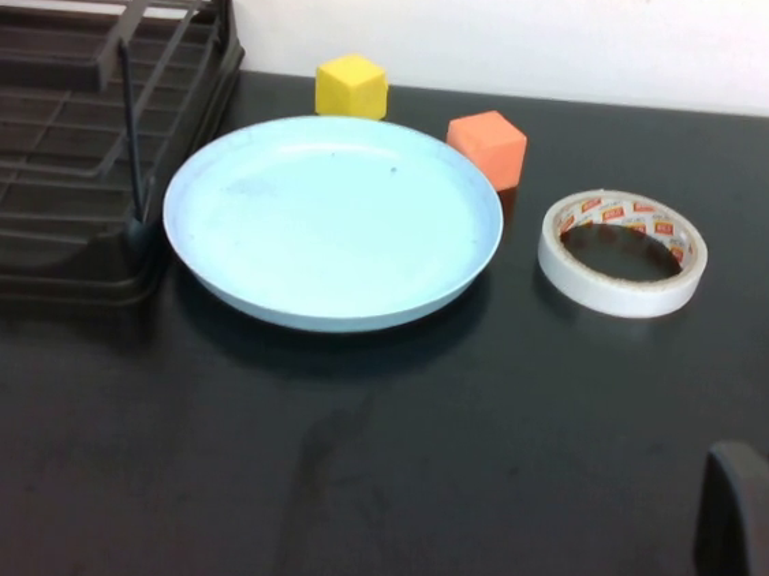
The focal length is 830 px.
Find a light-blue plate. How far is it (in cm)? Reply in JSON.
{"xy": [320, 223], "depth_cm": 50.2}
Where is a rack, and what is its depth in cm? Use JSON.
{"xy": [96, 107], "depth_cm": 55.6}
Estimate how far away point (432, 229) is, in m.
0.51
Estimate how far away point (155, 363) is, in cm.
40.6
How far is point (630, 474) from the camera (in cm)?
39.1
